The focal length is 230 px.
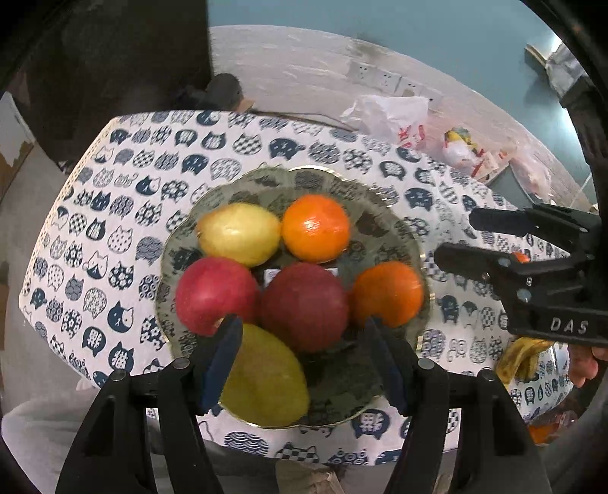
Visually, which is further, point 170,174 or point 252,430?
point 170,174

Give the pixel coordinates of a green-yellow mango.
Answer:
(265, 376)

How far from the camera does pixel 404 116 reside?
56.9 cm

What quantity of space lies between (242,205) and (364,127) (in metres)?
0.613

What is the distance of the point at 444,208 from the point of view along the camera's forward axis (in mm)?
273

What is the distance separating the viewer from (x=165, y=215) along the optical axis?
25.5cm

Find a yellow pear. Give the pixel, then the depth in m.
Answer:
(239, 233), 0.192 m

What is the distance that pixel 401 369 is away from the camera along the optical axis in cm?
6.9

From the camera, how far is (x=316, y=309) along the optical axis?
15.5 centimetres

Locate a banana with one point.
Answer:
[523, 357]

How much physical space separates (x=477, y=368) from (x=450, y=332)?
8.1 centimetres

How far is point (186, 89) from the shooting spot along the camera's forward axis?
1.770 ft

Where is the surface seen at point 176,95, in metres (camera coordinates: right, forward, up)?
(-0.398, 0.524, 0.506)

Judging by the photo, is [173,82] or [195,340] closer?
[195,340]

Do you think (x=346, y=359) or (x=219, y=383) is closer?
(x=219, y=383)

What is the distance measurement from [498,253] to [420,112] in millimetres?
734

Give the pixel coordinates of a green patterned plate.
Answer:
(395, 232)

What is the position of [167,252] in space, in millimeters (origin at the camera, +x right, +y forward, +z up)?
(-125, 191, 4)

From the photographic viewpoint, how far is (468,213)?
291mm

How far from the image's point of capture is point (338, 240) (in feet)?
0.682

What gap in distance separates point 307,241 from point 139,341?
19.9 cm
